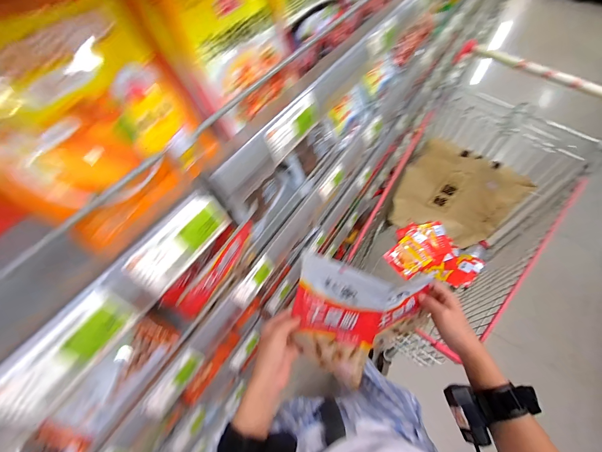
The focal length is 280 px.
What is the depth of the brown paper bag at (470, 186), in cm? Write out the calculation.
Endpoints: (404, 170), (509, 214)
Physical size ≈ 41.6 cm
Apparent size = √((509 − 404)² + (214 − 170)²) = 114 px
Distance = focal length × physical size / apparent size = 280 × 41.6 / 114 = 102.2 cm
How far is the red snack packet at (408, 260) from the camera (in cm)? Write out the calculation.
Endpoints: (395, 271), (424, 244)
Physical size ≈ 15.3 cm
Apparent size = √((424 − 395)² + (271 − 244)²) = 40 px
Distance = focal length × physical size / apparent size = 280 × 15.3 / 40 = 107.1 cm
